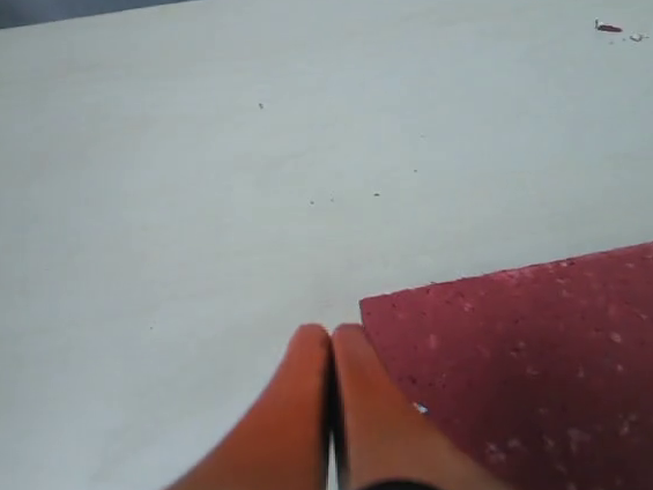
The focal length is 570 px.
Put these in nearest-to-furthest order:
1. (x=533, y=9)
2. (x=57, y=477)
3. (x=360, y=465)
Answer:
(x=360, y=465), (x=57, y=477), (x=533, y=9)

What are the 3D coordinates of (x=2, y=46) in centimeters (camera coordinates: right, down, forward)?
(-18.3, -11.2, 32.0)

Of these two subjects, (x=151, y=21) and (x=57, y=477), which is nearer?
(x=57, y=477)

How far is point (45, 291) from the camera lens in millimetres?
255

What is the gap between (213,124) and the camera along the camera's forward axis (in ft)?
0.95

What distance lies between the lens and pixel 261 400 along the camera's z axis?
0.09 metres

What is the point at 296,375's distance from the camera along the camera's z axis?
94 mm

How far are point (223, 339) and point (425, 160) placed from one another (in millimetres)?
126

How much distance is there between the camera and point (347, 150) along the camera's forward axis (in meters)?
0.28

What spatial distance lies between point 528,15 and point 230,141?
0.585 ft

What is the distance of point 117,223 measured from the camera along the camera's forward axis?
0.27 m

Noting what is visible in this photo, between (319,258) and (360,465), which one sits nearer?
(360,465)

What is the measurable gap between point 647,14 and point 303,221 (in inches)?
8.74

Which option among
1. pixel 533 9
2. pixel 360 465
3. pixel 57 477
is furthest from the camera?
pixel 533 9

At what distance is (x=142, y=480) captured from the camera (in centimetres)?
22.1

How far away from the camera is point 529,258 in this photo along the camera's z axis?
9.81 inches

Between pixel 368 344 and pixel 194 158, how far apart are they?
0.20 metres

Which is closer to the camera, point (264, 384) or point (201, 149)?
point (264, 384)

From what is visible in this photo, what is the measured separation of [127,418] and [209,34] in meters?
0.21

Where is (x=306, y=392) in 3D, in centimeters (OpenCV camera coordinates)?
(-0.3, 2.3, 8.9)

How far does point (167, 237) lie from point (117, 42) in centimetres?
13.1

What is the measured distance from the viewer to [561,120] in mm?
279

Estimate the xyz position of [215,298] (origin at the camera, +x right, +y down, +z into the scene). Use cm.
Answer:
(-4.8, 2.3, 24.9)
